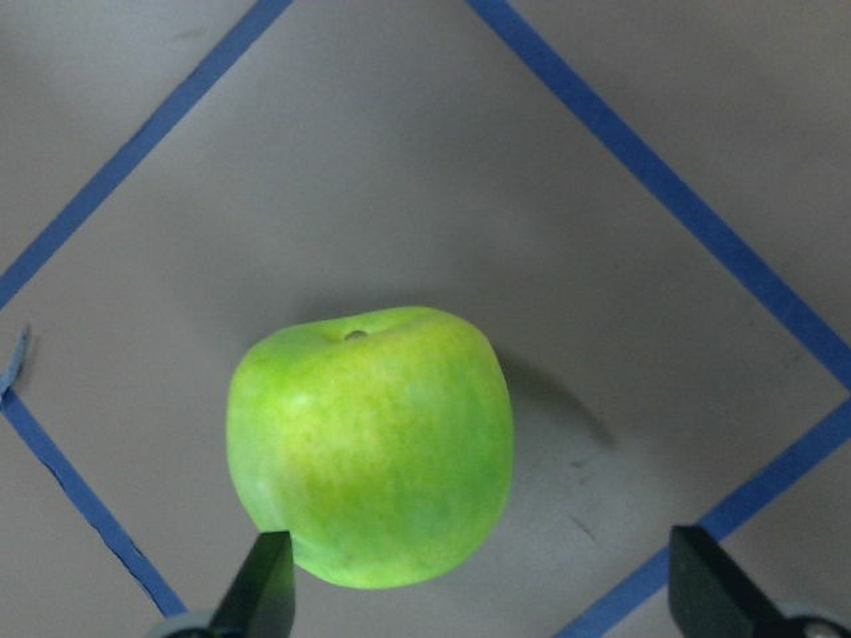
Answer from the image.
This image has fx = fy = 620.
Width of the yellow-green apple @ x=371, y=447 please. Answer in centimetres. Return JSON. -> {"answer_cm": 7.7}
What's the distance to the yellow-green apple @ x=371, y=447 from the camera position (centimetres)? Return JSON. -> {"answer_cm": 14.5}
